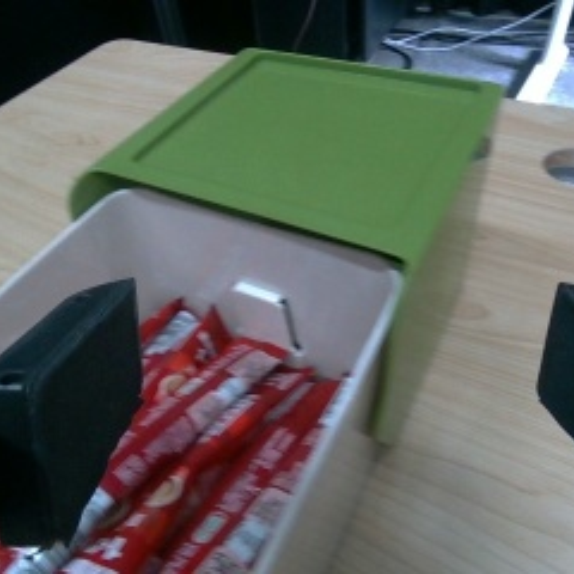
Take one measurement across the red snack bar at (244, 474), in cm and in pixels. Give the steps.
Physical span ≈ 1.4 cm
Edge pixels: (232, 465), (262, 488)
Span in the image = √((262 − 232)² + (488 − 465)²) = 38 px
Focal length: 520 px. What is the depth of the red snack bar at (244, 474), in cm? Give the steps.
Depth = focal length × physical span ÷ span in the image = 520 × 1.4 ÷ 38 = 19.2 cm
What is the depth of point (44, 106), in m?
0.54
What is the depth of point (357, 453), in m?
0.18
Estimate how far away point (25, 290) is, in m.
0.20
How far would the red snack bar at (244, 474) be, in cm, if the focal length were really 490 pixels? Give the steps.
Depth = focal length × physical span ÷ span in the image = 490 × 1.4 ÷ 38 = 18.1 cm
